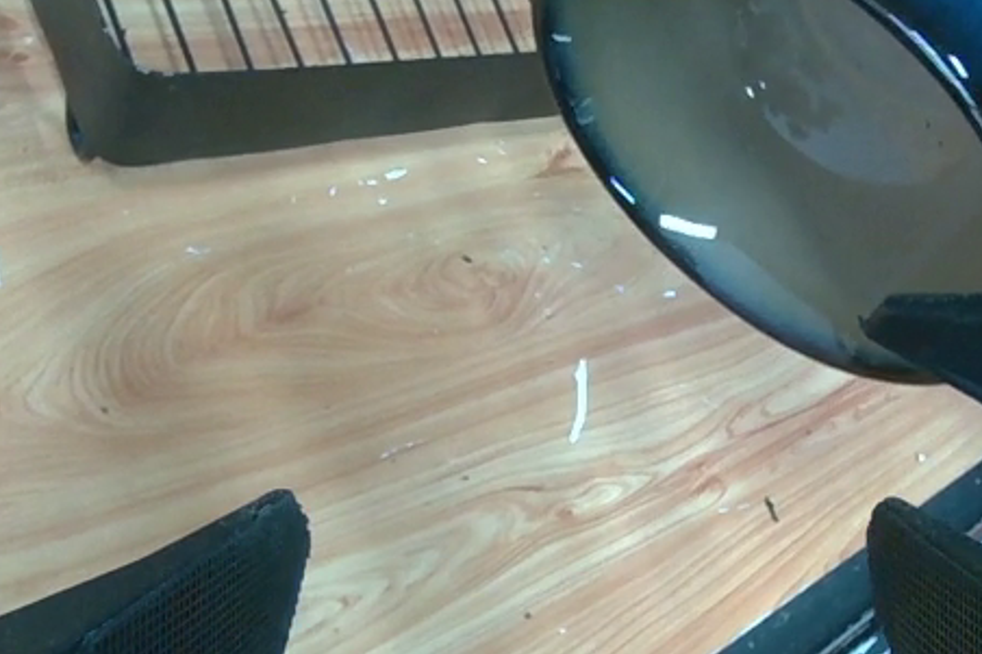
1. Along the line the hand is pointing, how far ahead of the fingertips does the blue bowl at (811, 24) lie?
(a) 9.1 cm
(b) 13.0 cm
a
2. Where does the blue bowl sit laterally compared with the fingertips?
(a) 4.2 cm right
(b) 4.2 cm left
a
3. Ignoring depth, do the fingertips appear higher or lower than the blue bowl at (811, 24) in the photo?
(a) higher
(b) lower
b
